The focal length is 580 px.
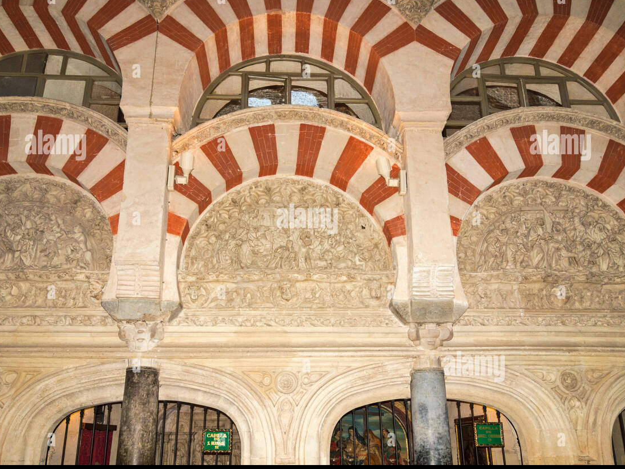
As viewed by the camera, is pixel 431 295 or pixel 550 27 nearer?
pixel 431 295

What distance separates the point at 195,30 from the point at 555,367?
4983 mm

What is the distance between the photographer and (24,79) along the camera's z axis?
656cm

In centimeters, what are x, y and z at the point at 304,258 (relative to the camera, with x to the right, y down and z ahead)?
(-8, 25, 593)

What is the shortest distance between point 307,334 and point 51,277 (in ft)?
8.51

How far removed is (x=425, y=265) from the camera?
198 inches

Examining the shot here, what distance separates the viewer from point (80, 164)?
5.67 metres

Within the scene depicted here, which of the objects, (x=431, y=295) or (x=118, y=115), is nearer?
(x=431, y=295)

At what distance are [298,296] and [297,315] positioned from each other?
192 mm

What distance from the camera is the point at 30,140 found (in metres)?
5.71

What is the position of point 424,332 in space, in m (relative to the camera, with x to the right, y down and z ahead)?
(0.99, 0.87, 5.10)

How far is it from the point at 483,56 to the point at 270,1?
8.14 feet

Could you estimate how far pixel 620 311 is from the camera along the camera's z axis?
584 centimetres

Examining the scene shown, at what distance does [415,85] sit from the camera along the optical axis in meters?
5.72

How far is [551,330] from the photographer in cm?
577

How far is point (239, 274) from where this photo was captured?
18.8ft

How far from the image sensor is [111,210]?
5.52 metres

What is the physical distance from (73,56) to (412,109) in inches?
155

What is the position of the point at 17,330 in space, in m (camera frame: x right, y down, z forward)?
(-2.86, 0.94, 5.57)
